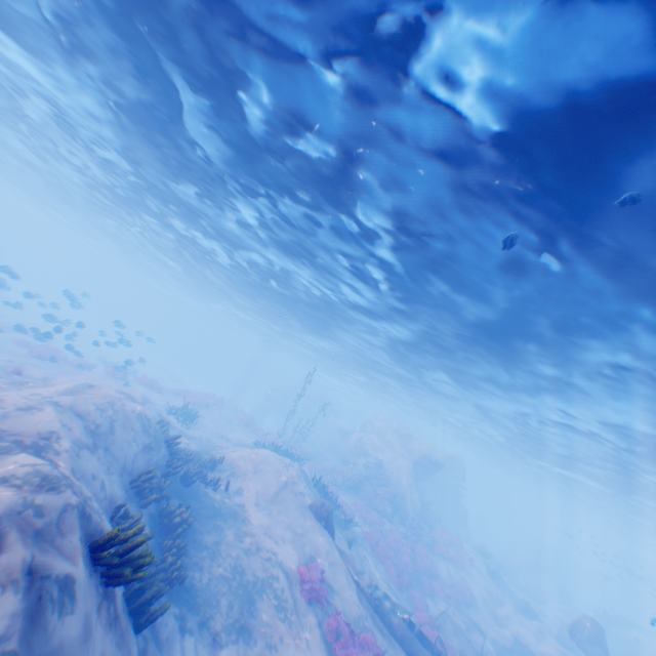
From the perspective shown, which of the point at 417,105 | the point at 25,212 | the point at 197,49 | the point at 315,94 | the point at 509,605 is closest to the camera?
the point at 417,105

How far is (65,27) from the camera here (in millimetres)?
10328

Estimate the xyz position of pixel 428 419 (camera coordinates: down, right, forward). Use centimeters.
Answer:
(1287, 1416, 4600)

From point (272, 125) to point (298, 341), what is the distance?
109ft

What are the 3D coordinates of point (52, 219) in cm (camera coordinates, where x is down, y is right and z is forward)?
(-1844, -4694, 5594)

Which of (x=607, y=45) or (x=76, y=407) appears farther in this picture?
(x=76, y=407)

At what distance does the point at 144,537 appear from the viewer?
5.36 m

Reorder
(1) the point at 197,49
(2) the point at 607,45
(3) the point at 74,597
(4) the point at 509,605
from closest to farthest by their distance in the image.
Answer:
(3) the point at 74,597
(2) the point at 607,45
(1) the point at 197,49
(4) the point at 509,605

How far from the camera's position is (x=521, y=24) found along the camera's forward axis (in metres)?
5.04

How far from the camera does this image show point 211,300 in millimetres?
47906

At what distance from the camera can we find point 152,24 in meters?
8.53

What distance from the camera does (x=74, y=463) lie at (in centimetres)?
706

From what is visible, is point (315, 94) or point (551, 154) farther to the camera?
point (315, 94)

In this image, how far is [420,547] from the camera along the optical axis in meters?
22.9

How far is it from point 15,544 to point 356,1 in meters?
9.39

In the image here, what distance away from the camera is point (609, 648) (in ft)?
90.8

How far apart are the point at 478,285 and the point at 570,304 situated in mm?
2759

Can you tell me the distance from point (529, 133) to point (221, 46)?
7.45 metres

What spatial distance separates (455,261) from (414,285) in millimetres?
2953

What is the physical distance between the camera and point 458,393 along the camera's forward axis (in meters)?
25.8

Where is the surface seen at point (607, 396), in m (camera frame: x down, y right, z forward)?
(2.95, 12.10, 14.21)

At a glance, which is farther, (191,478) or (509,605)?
(509,605)

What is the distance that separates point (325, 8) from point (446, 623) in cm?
2310
